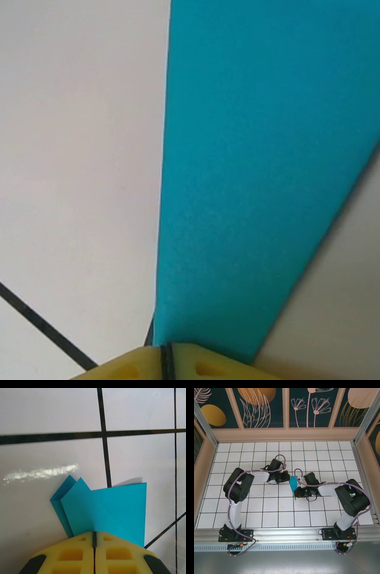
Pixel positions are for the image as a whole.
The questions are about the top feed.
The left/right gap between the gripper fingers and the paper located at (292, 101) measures 0.7 inches to the right.
